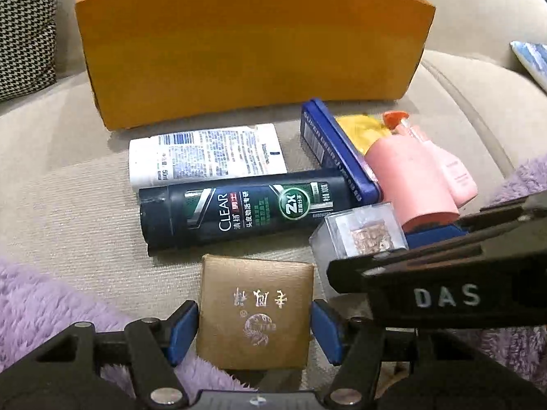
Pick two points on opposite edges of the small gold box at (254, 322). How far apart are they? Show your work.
True size ≈ 5.0 cm
Edge pixels: (251, 370), (259, 259)
Apparent size = √((259 - 251)² + (370 - 259)²) = 111 px
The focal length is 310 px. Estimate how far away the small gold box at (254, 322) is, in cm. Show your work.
Distance from the camera = focal length × true size / apparent size = 310 × 5.0 / 111 = 14.0 cm
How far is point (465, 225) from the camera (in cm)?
13.2
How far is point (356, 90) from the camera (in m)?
0.256
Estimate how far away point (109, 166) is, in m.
0.217
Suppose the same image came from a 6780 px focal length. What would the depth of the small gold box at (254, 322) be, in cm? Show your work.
Distance from the camera = focal length × true size / apparent size = 6780 × 5.0 / 111 = 305.4 cm
